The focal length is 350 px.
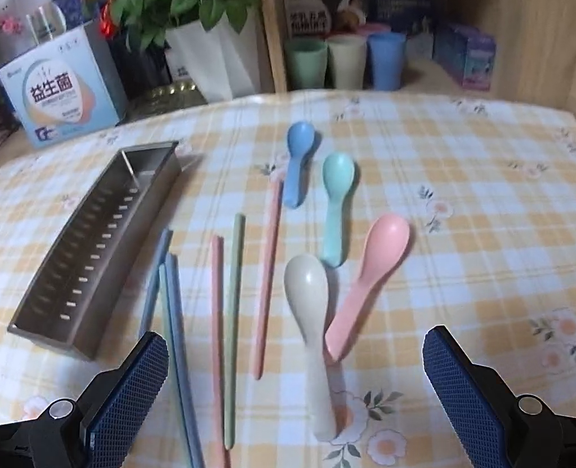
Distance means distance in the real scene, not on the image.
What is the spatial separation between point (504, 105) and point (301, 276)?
1.577ft

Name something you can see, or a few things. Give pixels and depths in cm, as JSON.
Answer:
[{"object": "white pot", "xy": [219, 51], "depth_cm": 47.8}, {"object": "light-blue box", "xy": [64, 96], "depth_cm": 59.4}]

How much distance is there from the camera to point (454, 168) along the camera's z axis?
381 mm

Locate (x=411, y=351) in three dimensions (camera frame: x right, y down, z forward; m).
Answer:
(0.092, 0.088, 0.239)

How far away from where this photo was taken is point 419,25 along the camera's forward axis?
0.652m

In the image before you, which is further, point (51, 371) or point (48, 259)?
point (48, 259)

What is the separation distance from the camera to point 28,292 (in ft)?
0.888

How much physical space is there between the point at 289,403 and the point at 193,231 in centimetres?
20.5

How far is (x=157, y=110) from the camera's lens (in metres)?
0.666

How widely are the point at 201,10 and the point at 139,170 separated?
0.233m

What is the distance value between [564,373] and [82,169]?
670 millimetres

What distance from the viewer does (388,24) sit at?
658 mm

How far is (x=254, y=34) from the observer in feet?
1.585

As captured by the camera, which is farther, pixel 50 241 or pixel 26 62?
pixel 26 62

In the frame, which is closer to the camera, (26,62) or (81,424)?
(81,424)

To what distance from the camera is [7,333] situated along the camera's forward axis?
28.7 cm

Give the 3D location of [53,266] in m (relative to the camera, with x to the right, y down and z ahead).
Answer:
(-0.249, 0.033, 0.308)

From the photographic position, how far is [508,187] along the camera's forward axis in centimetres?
35.0
